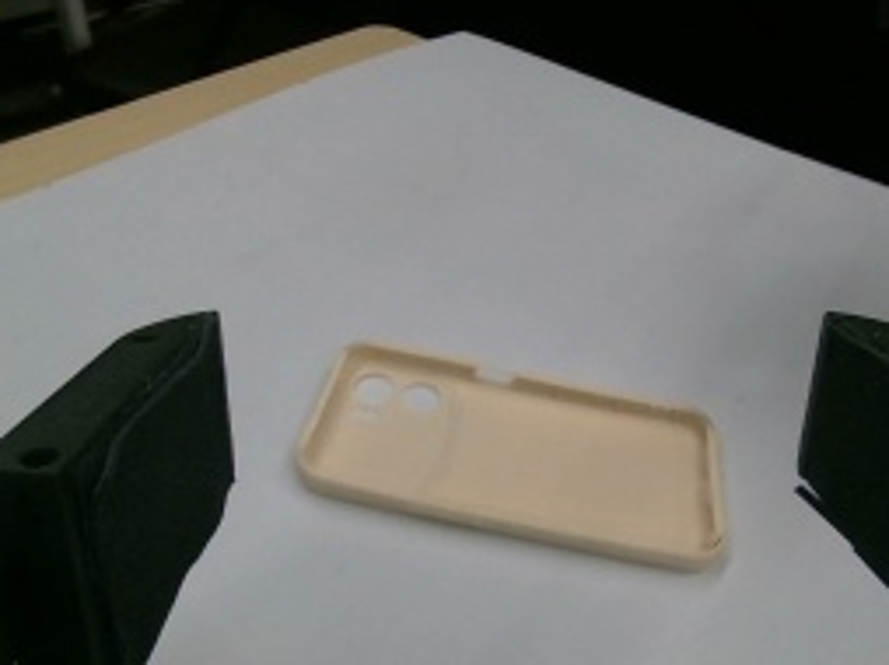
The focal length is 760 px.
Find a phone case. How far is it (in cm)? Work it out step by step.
Location: (446, 439)
Opposite edges: (316, 412), (720, 496)
Apparent size = √((720 - 316)² + (496 - 412)²) = 413 px
Physical size ≈ 17.1 cm
Depth = focal length · physical size / apparent size = 760 · 17.1 / 413 = 31.5 cm
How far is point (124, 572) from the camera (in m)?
0.074
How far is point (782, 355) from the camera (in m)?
0.387
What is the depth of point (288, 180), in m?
0.459
